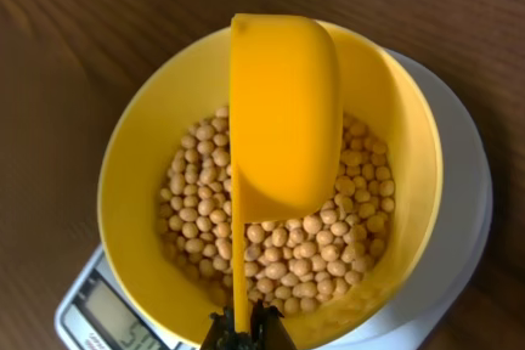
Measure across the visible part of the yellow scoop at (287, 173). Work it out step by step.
Physical size ≈ 3.0 cm
Edges: (232, 173), (336, 173)
Apparent size = 336 - 232 = 104 px
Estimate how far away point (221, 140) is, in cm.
17.3
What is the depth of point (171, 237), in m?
0.168
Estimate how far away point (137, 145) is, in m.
0.163
